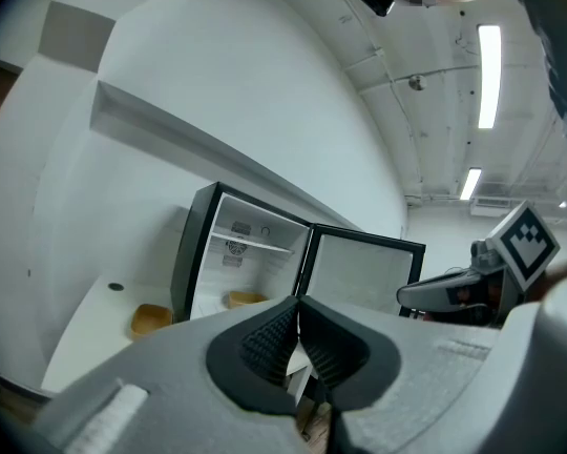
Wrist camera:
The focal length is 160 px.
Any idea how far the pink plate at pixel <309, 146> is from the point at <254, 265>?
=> I'd need a view that shows the pink plate, and this one doesn't.
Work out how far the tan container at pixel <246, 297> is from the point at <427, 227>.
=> Approximately 497.0 cm
